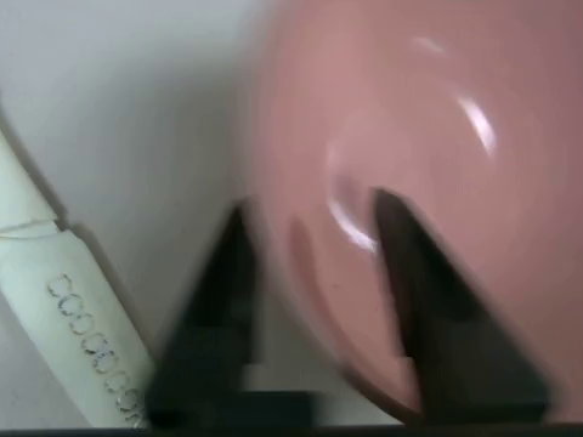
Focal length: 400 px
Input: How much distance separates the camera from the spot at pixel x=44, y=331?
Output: ~13 cm
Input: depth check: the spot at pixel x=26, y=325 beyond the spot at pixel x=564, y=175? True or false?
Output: false
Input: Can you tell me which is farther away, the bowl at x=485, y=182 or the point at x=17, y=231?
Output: the bowl
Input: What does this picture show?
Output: A close-up of a shiny pink dish with dark gripper fingers at its rim, beside a long off-white object with a row of small ring marks on a pale surface.
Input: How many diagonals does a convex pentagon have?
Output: A convex pentagon has five diagonals.
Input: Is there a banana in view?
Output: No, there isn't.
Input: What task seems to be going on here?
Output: Gripping or releasing a dish
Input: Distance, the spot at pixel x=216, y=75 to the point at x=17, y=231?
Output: ~10 cm
